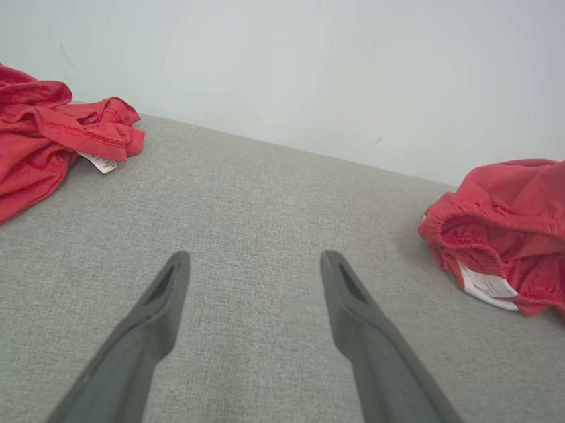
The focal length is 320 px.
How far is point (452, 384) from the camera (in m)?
0.210
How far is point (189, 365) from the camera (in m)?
0.185
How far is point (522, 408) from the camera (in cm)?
21.0
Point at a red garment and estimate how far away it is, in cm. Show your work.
Position in the image: (528, 198)
Endpoints: (528, 159), (543, 311)
Size in pixels = √((543 - 528)² + (311 - 159)²) = 153 px
True size ≈ 13.4 cm
Distance from the camera = focal length · true size / size in pixels = 320 · 13.4 / 153 = 28.0 cm
